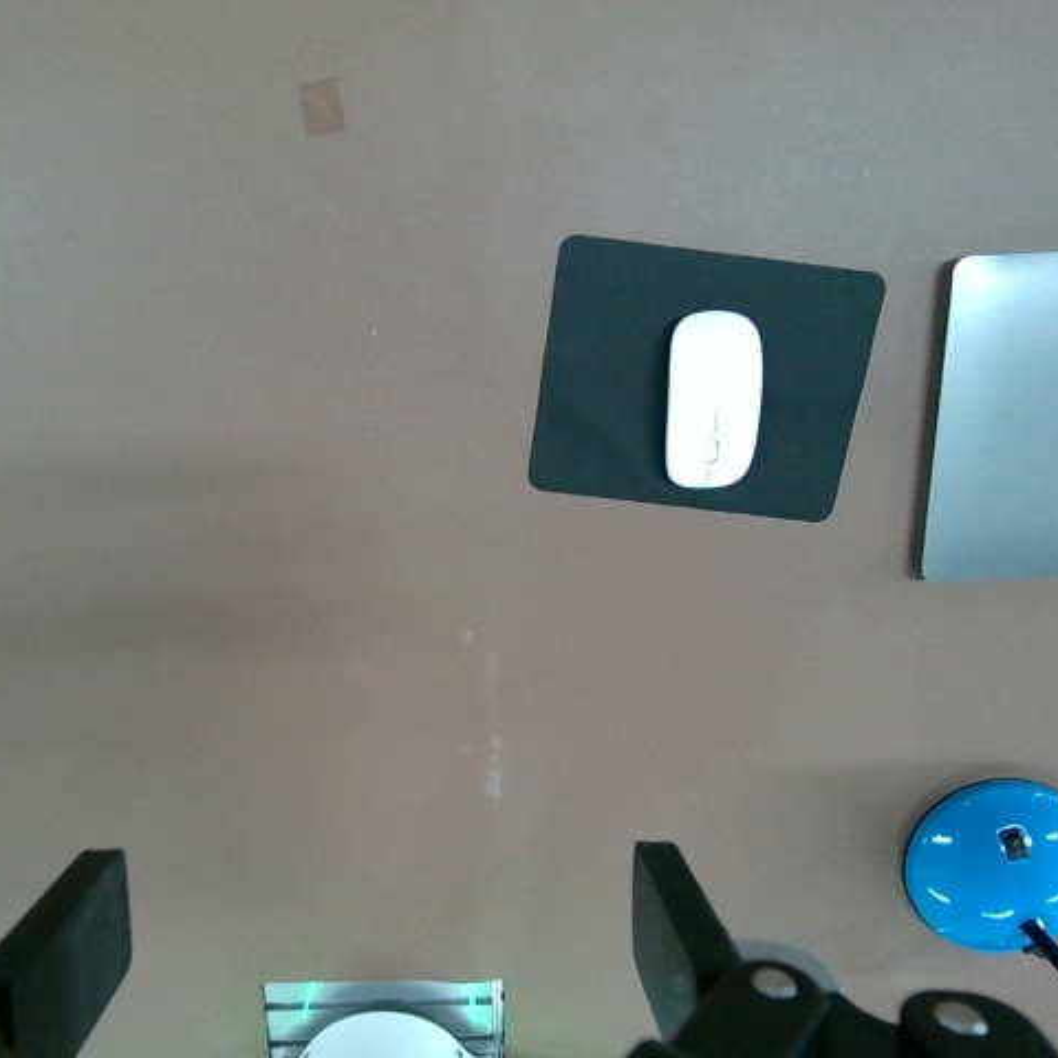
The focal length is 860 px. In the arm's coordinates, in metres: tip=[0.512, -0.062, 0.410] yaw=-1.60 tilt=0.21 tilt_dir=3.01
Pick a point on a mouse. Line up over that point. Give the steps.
Mouse: at (713, 351)
Spot straight below the gripper: (435, 449)
Gap right in the picture: about 0.173 m
Gap up in the picture: about 0.063 m
Picture right, in the arm's axes = (cos(yaw), sin(yaw)) = (cos(-1.60), sin(-1.60)) = (-0.029, -1.000)
Picture up, in the arm's axes = (-sin(yaw), cos(yaw)) = (1.000, -0.029)
Move = gap right * picture right + gap up * picture up = 0.173 * (-0.029, -1.000) + 0.063 * (1.000, -0.029) = (0.058, -0.175) m
Target = tip + move = (0.512, -0.062) + (0.058, -0.175) = (0.570, -0.237) m
Distance to move = sqrt(0.058^2 + (-0.175)^2) = 0.184 m
Lined up before the move (within 0.02 m)? 0.184 >= 0.02, so no
